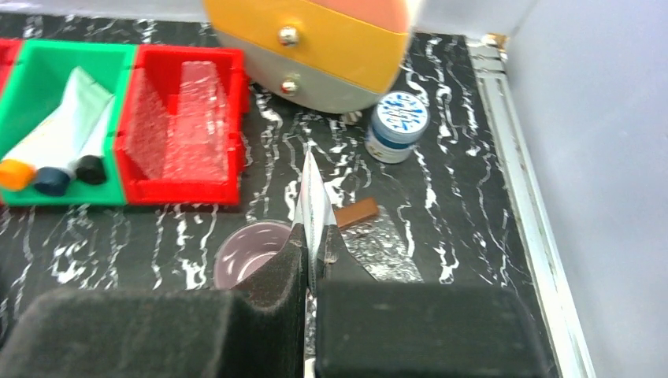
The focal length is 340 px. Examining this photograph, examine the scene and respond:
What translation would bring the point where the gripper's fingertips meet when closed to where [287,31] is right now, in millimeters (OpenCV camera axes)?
(-40, -179, 190)

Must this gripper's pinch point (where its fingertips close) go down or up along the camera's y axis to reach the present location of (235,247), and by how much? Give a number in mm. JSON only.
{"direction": "down", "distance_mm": 32}

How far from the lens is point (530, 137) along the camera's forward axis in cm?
51.7

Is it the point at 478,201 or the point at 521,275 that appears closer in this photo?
the point at 521,275

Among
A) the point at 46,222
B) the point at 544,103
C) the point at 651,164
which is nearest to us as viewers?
the point at 651,164

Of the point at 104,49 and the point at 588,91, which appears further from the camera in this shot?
the point at 588,91

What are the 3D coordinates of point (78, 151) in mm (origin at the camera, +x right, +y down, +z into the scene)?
(-268, -43, 353)

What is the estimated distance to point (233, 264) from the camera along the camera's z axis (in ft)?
1.031

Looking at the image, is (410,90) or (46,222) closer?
(46,222)

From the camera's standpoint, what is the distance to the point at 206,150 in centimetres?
34.4

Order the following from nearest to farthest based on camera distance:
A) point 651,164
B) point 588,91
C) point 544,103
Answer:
point 651,164 < point 588,91 < point 544,103

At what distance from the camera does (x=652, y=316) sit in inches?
13.47

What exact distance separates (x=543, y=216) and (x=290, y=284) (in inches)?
19.13

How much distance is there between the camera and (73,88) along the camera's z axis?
0.390m

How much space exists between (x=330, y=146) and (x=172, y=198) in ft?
0.668

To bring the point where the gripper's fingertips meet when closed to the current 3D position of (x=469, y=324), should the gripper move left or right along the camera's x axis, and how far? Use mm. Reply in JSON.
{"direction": "right", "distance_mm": 20}

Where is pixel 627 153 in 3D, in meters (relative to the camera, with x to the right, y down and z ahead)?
(0.320, -0.042, 0.369)

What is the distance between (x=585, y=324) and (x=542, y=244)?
0.341 feet

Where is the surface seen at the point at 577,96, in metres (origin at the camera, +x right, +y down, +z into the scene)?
(0.314, -0.124, 0.436)

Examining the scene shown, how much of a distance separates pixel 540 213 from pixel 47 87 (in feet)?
2.108

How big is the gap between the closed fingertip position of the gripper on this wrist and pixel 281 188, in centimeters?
28.2

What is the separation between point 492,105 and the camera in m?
0.536

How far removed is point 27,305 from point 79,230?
85mm

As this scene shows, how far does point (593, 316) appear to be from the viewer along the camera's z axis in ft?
1.335

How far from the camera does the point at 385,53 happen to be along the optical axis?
33.1 centimetres

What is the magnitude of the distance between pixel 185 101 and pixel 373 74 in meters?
0.194

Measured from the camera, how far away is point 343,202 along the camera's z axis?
0.425 m
